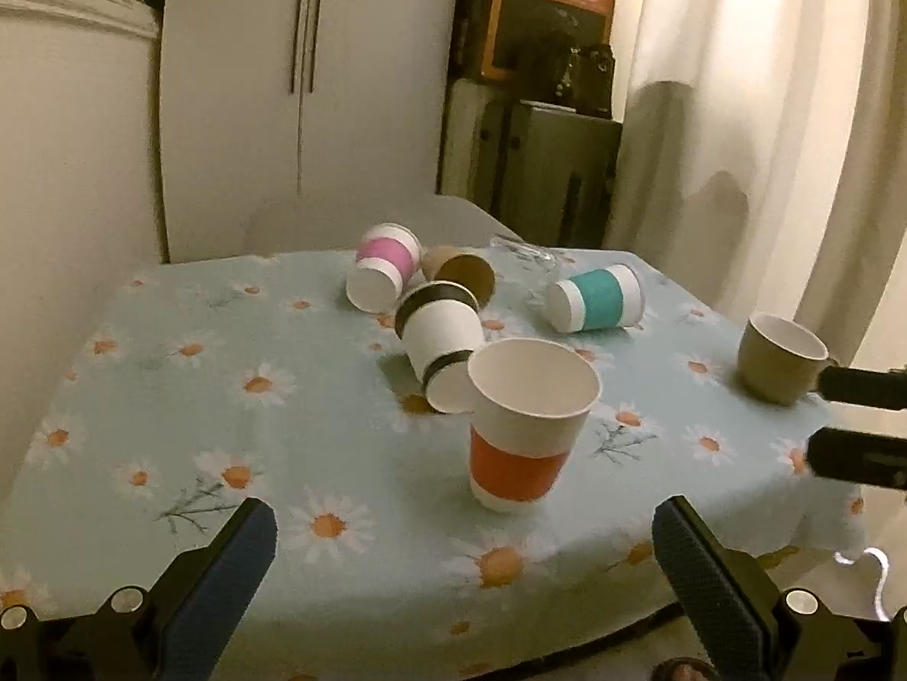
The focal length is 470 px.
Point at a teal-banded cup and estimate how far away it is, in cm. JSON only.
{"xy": [599, 299], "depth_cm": 46.6}
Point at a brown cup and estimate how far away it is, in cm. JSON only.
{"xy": [781, 358], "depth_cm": 39.1}
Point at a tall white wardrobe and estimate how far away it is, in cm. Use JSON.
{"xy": [280, 92], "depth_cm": 127.2}
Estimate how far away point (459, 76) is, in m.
1.39
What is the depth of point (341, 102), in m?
1.36
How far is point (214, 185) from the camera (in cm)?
136.7
